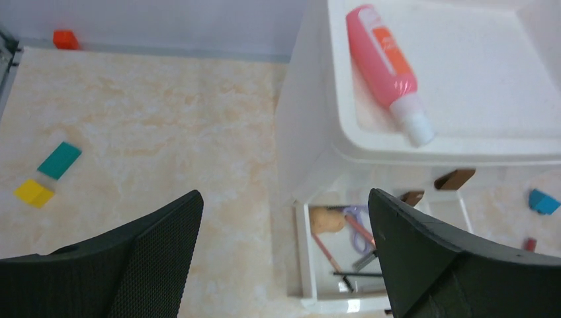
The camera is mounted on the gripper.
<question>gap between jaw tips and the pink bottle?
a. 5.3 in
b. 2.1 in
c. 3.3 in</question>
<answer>a</answer>
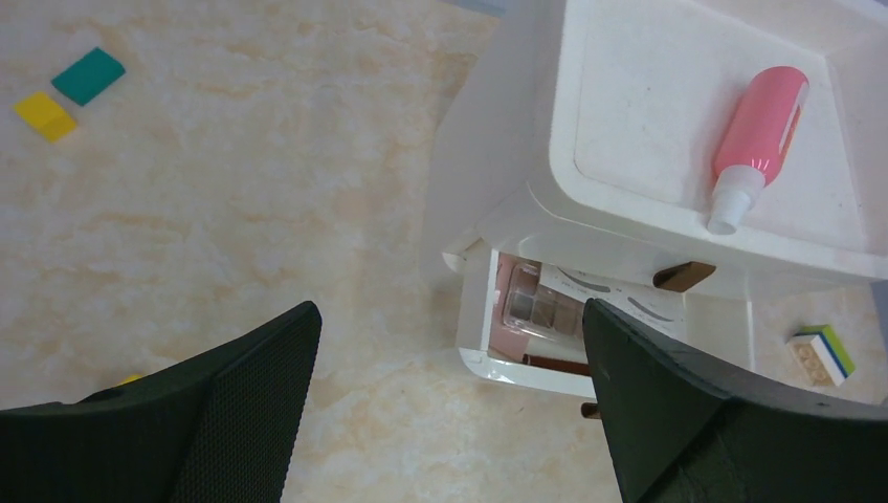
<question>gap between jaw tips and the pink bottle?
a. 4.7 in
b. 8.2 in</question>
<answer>b</answer>
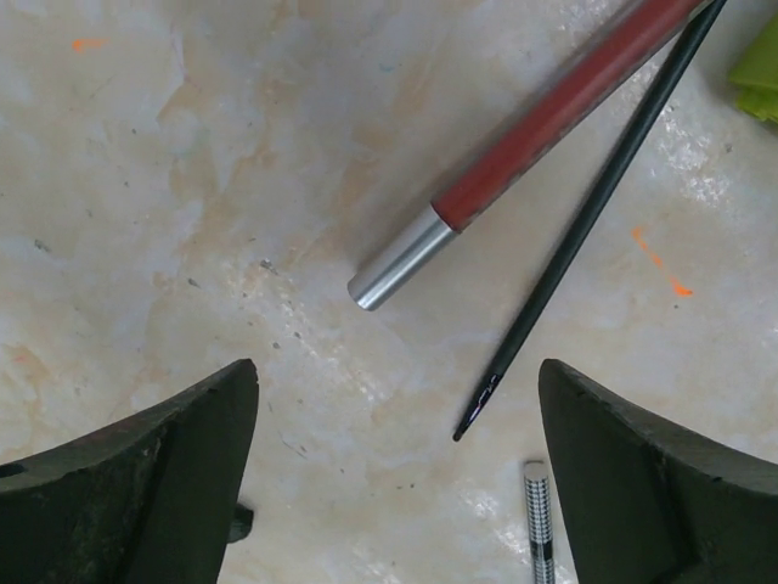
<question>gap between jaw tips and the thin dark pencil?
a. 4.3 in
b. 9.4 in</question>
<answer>a</answer>
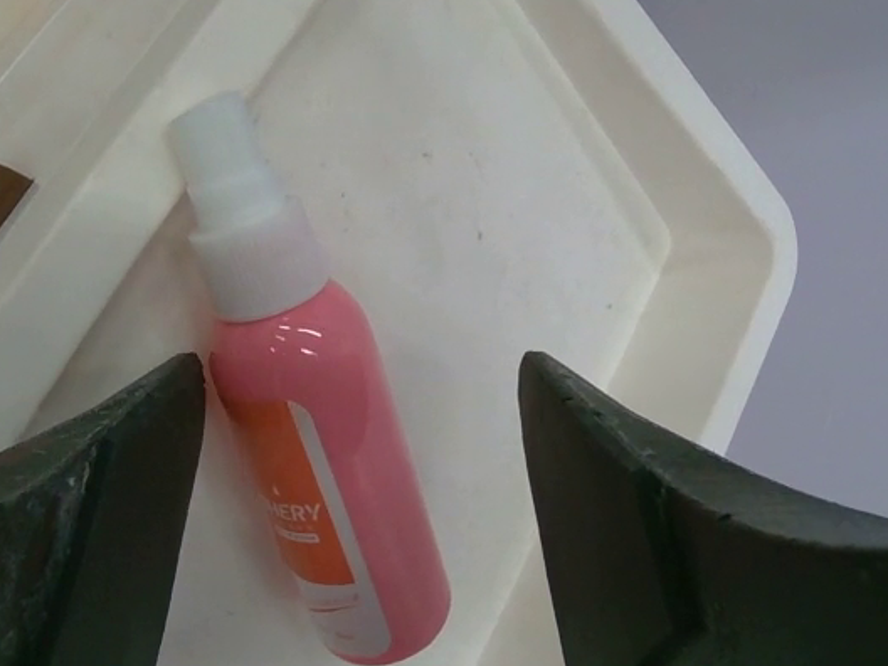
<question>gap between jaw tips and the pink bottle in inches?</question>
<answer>0.8 in</answer>
